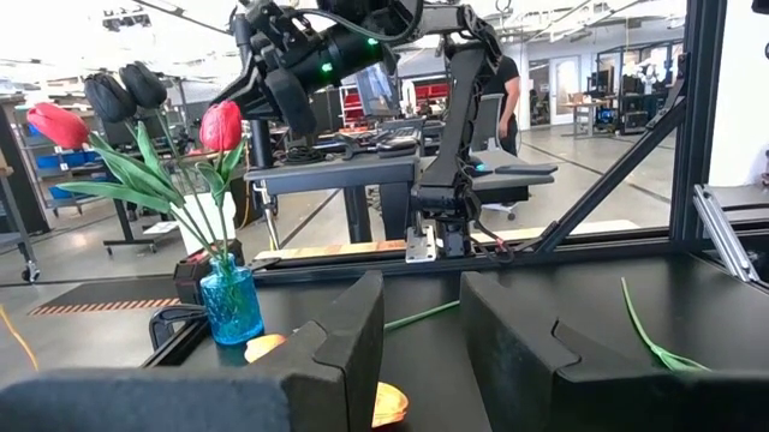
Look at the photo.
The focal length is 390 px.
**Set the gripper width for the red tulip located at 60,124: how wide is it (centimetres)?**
2.4 centimetres wide.

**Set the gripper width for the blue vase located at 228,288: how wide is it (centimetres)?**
5.9 centimetres wide.

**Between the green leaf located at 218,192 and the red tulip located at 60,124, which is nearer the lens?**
The red tulip, by the look of it.

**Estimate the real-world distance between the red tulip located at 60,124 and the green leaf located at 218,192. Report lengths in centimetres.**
14.4 centimetres or so.

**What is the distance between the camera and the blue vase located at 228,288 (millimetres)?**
Estimated at 467 millimetres.

